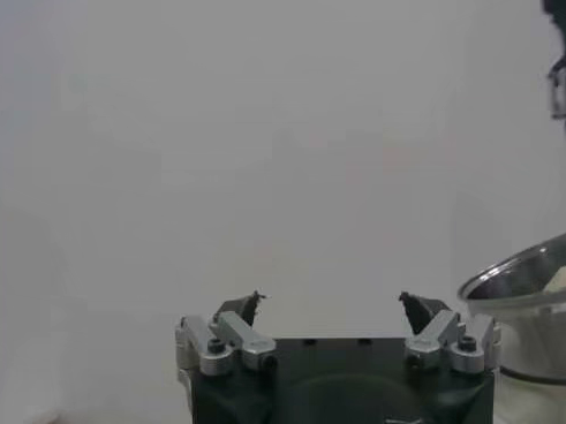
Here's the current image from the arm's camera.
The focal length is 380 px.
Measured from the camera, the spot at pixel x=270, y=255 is 24.5 in away.
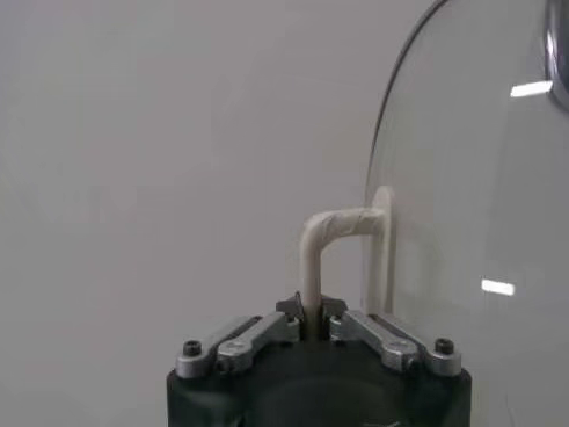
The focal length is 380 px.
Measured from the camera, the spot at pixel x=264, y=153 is 19.6 in away.
